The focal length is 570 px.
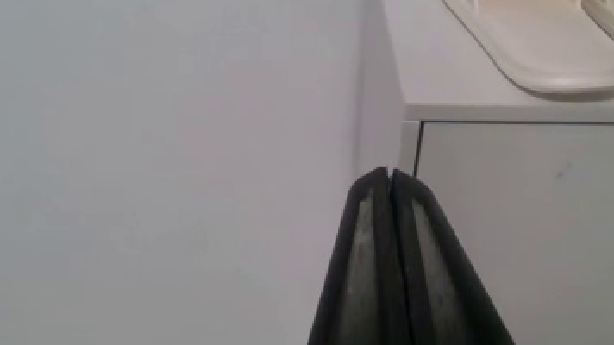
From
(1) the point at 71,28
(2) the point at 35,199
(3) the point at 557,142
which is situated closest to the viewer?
(3) the point at 557,142

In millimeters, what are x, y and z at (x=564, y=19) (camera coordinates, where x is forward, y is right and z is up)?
(285, 131, 78)

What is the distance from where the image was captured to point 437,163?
0.26 meters

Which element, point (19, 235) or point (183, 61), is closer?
point (183, 61)

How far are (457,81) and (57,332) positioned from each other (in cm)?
65.4

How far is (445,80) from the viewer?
0.848 ft

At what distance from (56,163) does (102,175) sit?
0.04 metres

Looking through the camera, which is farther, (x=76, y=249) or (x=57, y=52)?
(x=76, y=249)

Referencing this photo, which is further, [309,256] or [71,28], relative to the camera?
[309,256]

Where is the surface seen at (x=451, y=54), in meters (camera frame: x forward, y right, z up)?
(0.279, 0.071, 0.058)

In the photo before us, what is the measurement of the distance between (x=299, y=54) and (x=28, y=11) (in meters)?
0.22

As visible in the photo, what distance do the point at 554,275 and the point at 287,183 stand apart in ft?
1.03

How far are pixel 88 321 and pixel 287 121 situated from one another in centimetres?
38.7

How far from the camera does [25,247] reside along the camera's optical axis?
0.64 m

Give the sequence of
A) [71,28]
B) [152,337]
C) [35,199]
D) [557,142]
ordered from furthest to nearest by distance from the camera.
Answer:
[152,337]
[35,199]
[71,28]
[557,142]

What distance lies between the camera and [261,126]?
0.54 meters

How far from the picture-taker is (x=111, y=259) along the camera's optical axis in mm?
645

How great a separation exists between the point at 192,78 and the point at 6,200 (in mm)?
250

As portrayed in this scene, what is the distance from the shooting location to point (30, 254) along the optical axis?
25.30 inches

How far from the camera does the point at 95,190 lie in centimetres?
58.9

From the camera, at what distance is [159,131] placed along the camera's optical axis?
547 mm

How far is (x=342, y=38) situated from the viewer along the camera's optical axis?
0.49 metres

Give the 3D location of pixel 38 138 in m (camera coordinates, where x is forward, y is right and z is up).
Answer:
(0.554, -0.254, 0.031)
